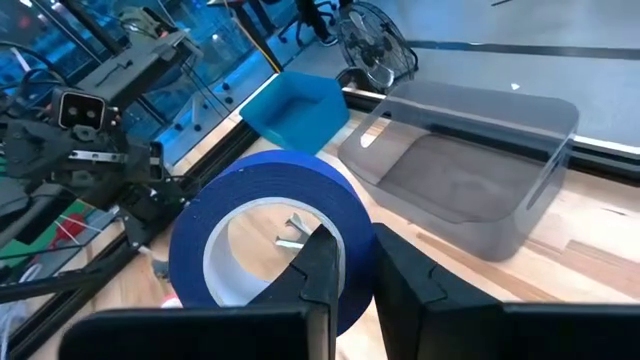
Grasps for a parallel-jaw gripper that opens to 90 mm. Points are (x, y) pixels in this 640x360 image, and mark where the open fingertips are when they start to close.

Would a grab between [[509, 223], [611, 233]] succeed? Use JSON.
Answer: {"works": false, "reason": "off_balance"}

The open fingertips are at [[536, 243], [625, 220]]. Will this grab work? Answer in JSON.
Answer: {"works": false, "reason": "misses"}

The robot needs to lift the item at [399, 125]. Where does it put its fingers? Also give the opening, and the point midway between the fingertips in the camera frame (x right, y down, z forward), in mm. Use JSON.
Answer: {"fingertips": [[387, 221], [408, 197]], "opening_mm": 35, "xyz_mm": [77, 29, 351]}

